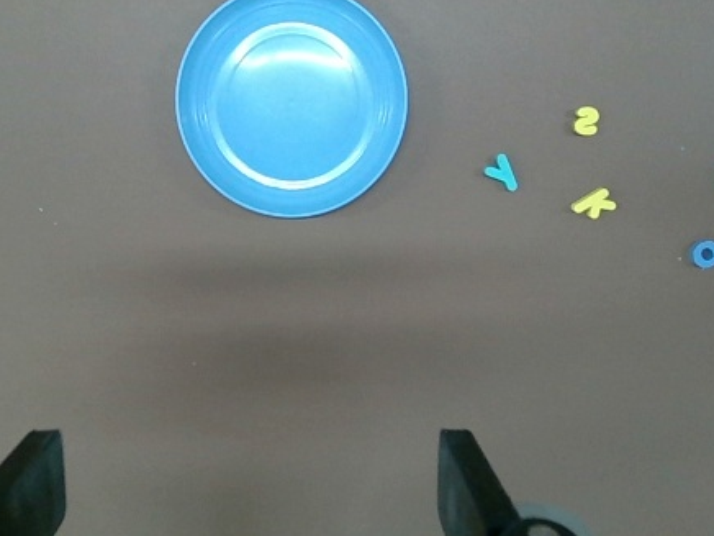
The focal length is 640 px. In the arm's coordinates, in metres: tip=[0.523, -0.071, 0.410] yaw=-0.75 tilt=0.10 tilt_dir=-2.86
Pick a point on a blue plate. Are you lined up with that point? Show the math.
Blue plate: pixel (292, 99)
Spot straight below the gripper: (304, 196)
Error right in the image ≈ -0.009 m
Error up in the image ≈ 0.085 m
Image right, in the arm's axes = (cos(yaw), sin(yaw)) = (cos(-0.75), sin(-0.75)) = (0.732, -0.682)
Image up, in the arm's axes = (-sin(yaw), cos(yaw)) = (0.682, 0.732)
Move = error right * image right + error up * image up = -0.009 * (0.732, -0.682) + 0.085 * (0.682, 0.732) = (0.051, 0.068) m
Goal = tip + move = (0.523, -0.071) + (0.051, 0.068) = (0.574, -0.003) m
Distance to move = sqrt(0.051^2 + 0.068^2) = 0.085 m
Lined up (within 0.02 m)? 0.085 >= 0.02, so no
